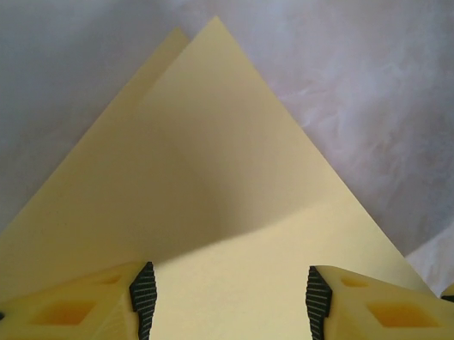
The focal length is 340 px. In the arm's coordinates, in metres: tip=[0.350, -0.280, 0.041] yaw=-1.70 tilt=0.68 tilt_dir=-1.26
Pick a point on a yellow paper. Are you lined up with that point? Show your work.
Yellow paper: at (208, 186)
Spot straight below the gripper: (191, 251)
Gap right in the picture ≈ 0.006 m
Gap up in the picture ≈ 0.021 m
Picture right, in the arm's axes = (cos(yaw), sin(yaw)) = (cos(-1.70), sin(-1.70)) = (-0.129, -0.992)
Picture up, in the arm's axes = (-sin(yaw), cos(yaw)) = (0.992, -0.129)
Move = gap right * picture right + gap up * picture up = 0.006 * (-0.129, -0.992) + 0.021 * (0.992, -0.129) = (0.020, -0.009) m
New position = tip + move = (0.350, -0.280) + (0.020, -0.009) = (0.370, -0.289) m
Length of the move = sqrt(0.020^2 + (-0.009)^2) = 0.022 m
Lined up (within 0.02 m)? 0.022 >= 0.02, so no
